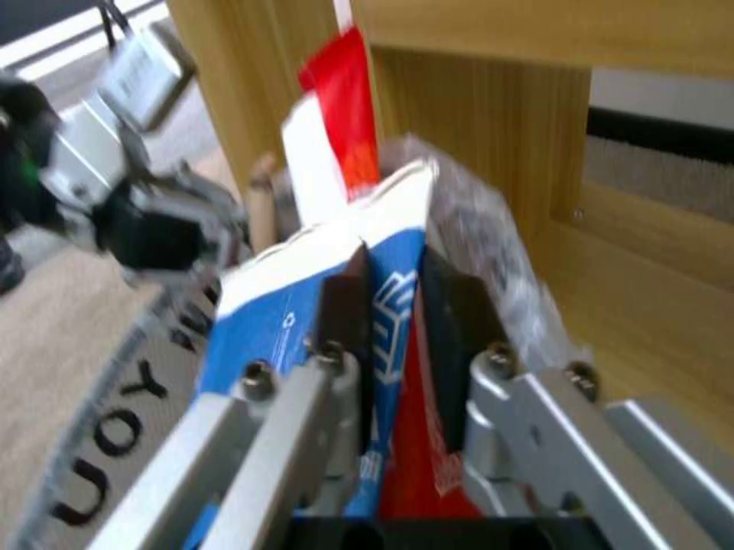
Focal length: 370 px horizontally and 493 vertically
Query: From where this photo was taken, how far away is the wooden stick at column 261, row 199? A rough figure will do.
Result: around 22 cm
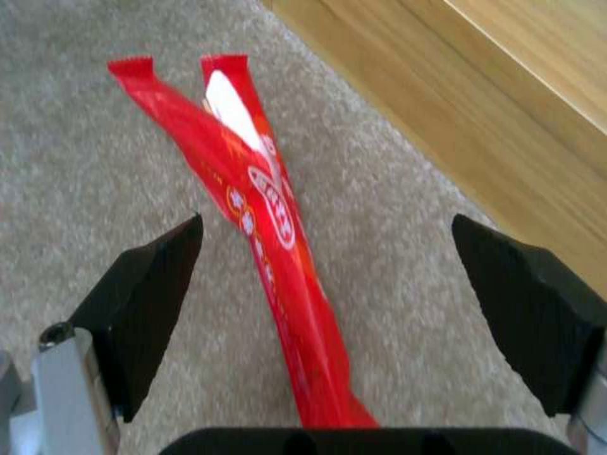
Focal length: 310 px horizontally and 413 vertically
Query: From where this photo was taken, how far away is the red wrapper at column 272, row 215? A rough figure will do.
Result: around 19 cm
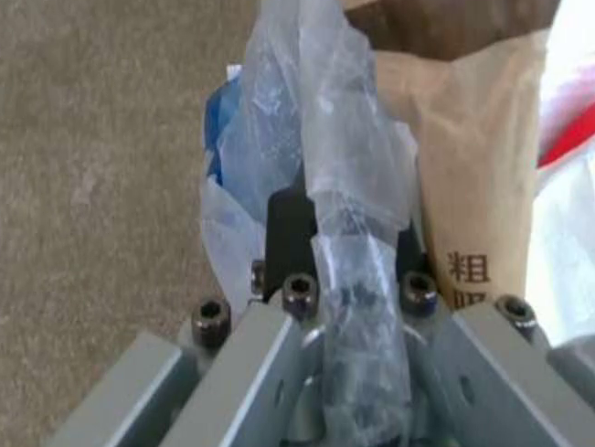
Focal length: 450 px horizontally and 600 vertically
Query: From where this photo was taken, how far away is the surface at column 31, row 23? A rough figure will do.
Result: around 42 cm
